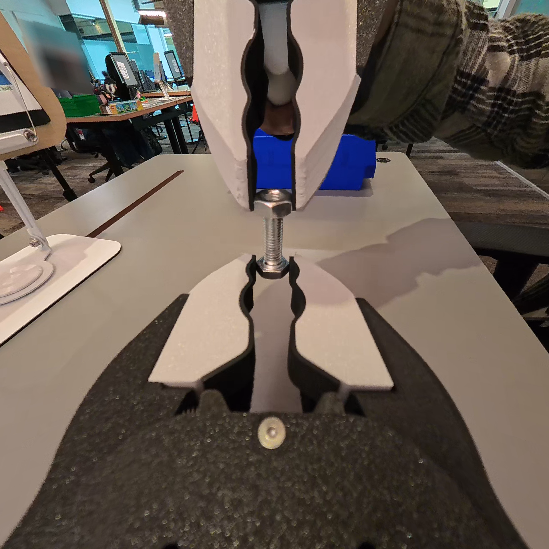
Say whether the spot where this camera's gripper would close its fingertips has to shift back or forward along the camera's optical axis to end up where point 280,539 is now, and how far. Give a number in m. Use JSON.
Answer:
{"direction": "back", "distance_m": 0.107}

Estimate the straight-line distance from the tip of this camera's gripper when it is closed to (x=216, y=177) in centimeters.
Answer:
51.2

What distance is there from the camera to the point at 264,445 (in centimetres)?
4.8

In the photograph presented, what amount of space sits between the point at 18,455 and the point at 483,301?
1.404ft

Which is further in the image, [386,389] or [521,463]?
[521,463]

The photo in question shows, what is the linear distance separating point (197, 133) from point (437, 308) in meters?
5.336

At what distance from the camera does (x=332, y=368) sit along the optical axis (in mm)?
67

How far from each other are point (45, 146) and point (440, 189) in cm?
262.9

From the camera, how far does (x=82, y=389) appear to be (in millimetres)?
201

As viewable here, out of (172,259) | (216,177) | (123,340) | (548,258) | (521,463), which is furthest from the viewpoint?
(216,177)

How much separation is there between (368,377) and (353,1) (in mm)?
137

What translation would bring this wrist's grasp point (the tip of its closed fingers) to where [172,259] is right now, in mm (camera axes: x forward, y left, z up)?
(190, 147, 12)

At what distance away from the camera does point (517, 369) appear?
0.191 metres

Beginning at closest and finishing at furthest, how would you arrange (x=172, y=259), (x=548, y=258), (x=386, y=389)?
(x=386, y=389) < (x=172, y=259) < (x=548, y=258)

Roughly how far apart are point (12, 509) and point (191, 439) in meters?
0.213

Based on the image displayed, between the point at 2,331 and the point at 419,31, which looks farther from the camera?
the point at 2,331

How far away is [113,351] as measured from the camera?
0.745 feet

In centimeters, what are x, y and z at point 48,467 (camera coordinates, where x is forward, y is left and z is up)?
(16.1, 15.8, -13.5)

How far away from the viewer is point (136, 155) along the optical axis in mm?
2586

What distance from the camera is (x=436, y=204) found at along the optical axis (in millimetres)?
404

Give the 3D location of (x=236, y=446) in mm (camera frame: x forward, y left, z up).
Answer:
(47, 8, -35)

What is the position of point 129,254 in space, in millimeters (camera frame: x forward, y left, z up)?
(349, 220, 30)

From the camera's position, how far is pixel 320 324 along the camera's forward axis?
82 millimetres

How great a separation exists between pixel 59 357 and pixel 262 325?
0.201 metres

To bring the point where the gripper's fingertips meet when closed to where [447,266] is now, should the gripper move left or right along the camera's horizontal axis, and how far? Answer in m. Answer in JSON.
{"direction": "right", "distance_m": 0.215}

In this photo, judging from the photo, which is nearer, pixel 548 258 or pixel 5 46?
pixel 5 46

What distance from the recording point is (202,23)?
95 mm
